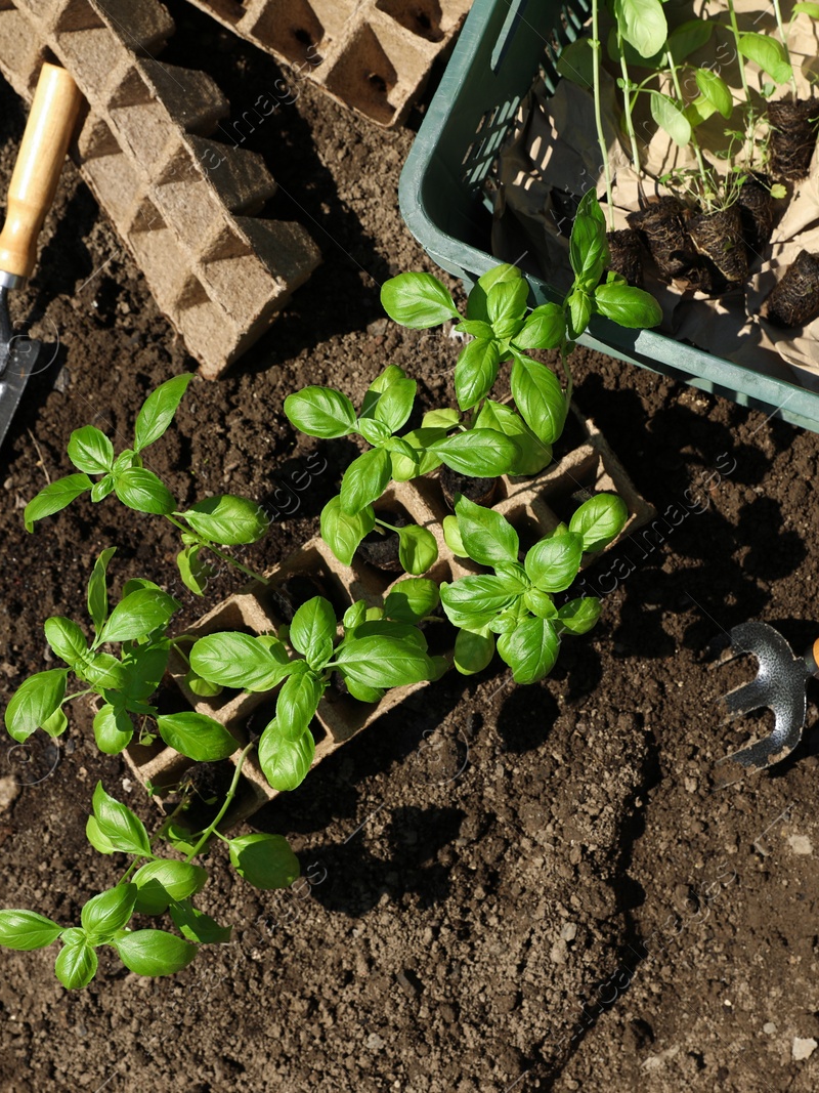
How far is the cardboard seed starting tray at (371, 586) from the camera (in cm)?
150.2
